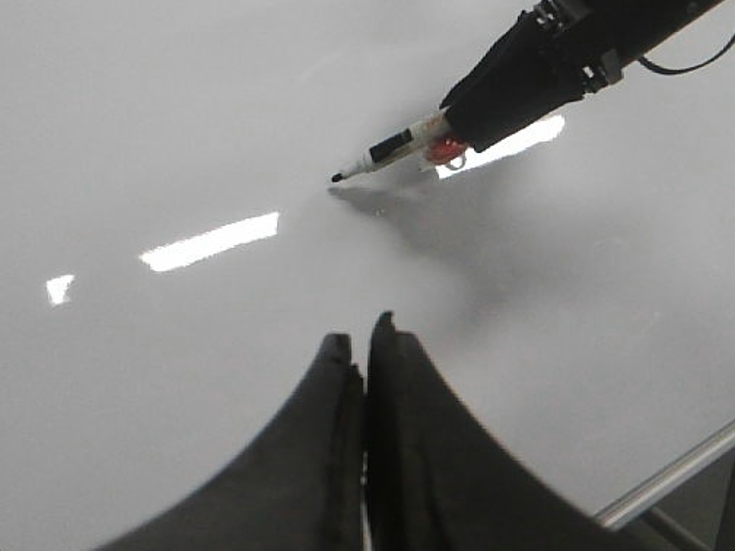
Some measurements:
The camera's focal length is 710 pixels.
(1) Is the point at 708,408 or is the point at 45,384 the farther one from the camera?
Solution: the point at 708,408
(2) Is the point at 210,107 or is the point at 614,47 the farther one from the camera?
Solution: the point at 210,107
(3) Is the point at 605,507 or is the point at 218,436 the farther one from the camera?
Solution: the point at 605,507
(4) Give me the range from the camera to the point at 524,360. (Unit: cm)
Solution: 50.0 cm
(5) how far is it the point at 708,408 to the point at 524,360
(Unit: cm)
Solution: 16.9 cm
